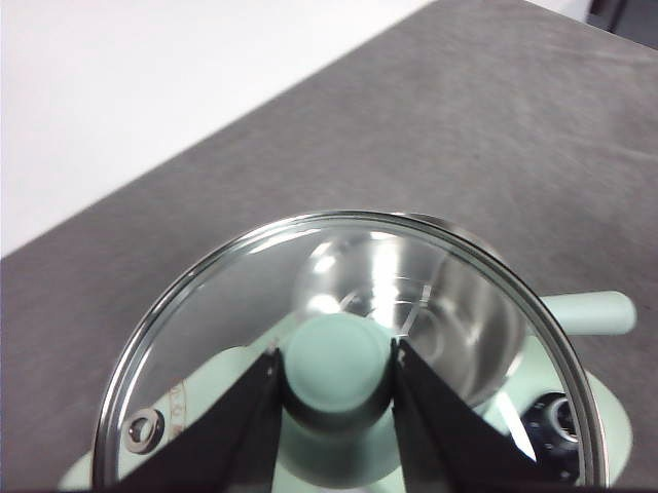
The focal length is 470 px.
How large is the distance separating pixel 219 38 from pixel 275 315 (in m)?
0.496

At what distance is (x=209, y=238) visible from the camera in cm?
53.7

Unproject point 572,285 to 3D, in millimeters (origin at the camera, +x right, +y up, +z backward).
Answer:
(242, -39, -482)

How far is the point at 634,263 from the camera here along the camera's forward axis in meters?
0.493

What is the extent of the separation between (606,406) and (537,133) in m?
0.382

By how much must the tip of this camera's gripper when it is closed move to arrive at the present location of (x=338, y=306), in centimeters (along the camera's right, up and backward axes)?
(0.0, 0.8, -4.2)

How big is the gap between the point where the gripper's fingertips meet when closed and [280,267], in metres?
0.073

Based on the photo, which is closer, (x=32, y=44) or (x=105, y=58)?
(x=32, y=44)

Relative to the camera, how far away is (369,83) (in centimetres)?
69.6

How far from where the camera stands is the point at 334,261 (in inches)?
7.52

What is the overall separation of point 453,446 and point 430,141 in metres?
0.580

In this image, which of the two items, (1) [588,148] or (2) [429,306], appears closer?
(2) [429,306]

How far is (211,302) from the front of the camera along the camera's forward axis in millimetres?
180

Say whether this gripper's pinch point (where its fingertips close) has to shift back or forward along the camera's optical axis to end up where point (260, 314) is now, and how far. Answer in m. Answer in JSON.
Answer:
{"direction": "forward", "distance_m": 0.060}

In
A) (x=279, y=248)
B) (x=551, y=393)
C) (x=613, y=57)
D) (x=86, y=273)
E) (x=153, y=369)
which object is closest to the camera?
(x=153, y=369)

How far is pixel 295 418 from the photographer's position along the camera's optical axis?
113mm

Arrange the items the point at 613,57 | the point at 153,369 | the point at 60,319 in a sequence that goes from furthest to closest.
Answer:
1. the point at 613,57
2. the point at 60,319
3. the point at 153,369

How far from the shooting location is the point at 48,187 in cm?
52.8

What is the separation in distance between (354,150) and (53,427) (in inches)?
17.51

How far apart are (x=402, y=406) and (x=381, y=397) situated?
0.047 ft

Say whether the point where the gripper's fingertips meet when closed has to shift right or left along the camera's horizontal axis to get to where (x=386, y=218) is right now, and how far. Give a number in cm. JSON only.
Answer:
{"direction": "right", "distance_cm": 1.9}

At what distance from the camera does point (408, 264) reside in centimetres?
18.6

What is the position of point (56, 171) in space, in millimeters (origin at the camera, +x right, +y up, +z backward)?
(-313, 85, -523)

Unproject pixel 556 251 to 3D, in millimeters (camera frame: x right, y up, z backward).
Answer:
(238, -5, -507)

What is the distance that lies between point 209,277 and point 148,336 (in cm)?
3.0

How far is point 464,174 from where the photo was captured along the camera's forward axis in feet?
1.905

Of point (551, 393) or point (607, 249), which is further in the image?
point (607, 249)
